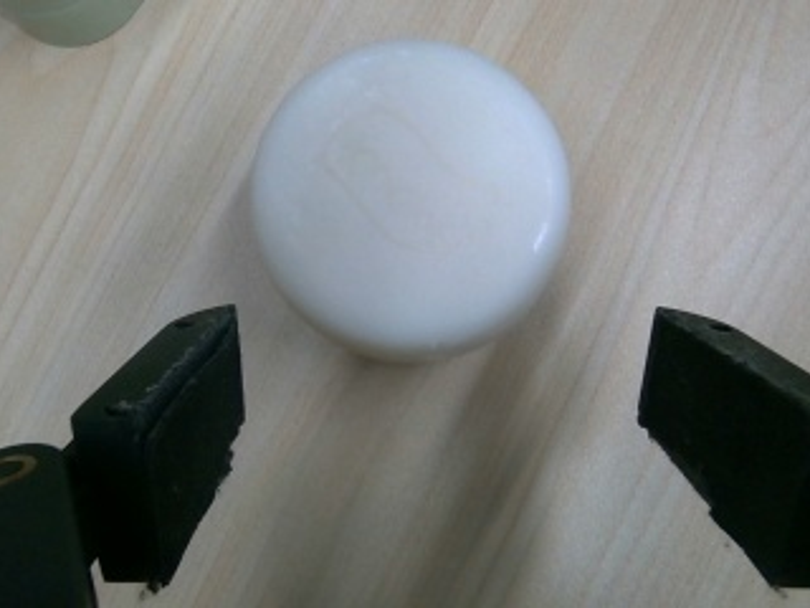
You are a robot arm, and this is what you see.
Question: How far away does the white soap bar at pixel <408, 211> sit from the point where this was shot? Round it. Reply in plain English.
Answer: From where the picture was taken, the white soap bar at pixel <408, 211> is about 10 centimetres away.

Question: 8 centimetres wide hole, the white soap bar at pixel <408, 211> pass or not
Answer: Yep.

